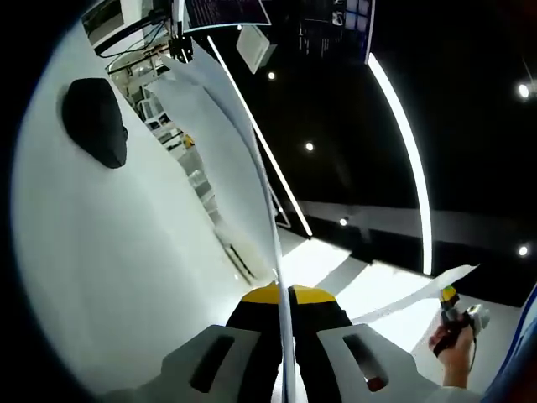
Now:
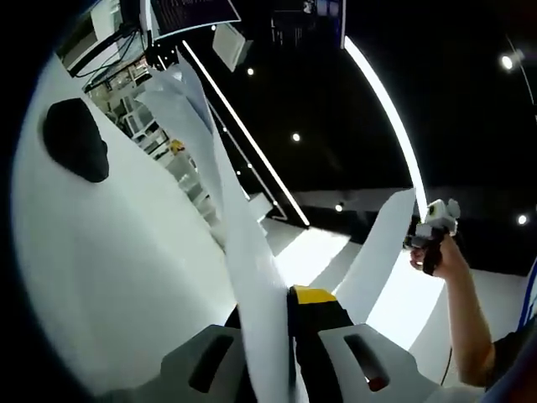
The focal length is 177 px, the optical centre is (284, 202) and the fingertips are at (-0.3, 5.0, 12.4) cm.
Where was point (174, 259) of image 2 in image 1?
[179, 254]
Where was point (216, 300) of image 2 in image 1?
[216, 300]
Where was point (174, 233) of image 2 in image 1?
[182, 228]
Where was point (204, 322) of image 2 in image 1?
[204, 323]
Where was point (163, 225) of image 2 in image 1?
[172, 219]
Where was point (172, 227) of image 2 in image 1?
[180, 221]
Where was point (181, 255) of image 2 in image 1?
[186, 251]
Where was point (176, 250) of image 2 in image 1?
[182, 246]
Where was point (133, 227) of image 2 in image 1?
[144, 219]
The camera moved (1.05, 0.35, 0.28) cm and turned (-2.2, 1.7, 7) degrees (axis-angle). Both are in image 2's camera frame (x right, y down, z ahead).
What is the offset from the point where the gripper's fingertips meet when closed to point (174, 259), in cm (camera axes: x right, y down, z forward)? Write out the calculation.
Match in image 1: (179, 254)
Lens distortion: too large to triangulate
Estimated depth ≈ 19.2 cm
Right of the camera ≈ -14.6 cm
Down from the camera ≈ 7.5 cm
From the fingertips = (right, down, depth) - fingertips = (-14.6, 7.5, 19.2) - (-0.3, 5.0, 12.4) = (-14.3, 2.5, 6.8) cm
Is that point where the fingertips would close? no
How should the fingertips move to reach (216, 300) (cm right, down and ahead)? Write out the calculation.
Match in image 1: (216, 300)
Lens distortion: too large to triangulate
Estimated depth ≈ 21.3 cm
Right of the camera ≈ -9.7 cm
Down from the camera ≈ 14.2 cm
From the fingertips = (right, down, depth) - fingertips = (-9.7, 14.2, 21.3) - (-0.3, 5.0, 12.4) = (-9.4, 9.2, 8.9) cm
Is that point where the fingertips would close? no
